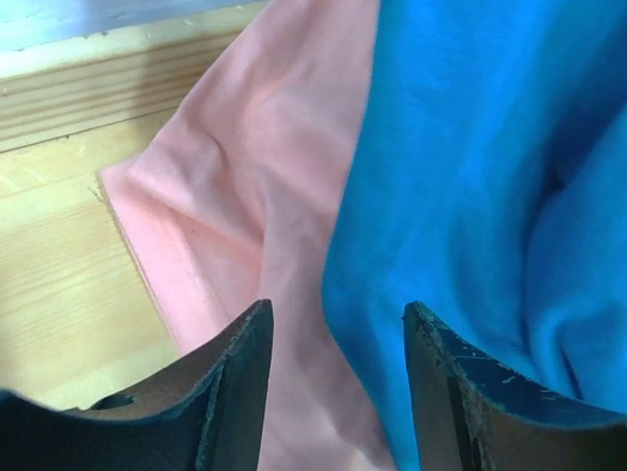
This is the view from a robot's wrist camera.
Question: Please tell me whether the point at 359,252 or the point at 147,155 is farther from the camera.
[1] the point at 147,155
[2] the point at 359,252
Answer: [1]

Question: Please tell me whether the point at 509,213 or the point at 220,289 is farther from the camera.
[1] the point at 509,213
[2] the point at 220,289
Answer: [2]

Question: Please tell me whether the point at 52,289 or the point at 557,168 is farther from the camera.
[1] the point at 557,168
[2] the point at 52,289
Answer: [2]

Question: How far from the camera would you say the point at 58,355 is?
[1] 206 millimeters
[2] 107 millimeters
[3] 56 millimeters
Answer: [1]

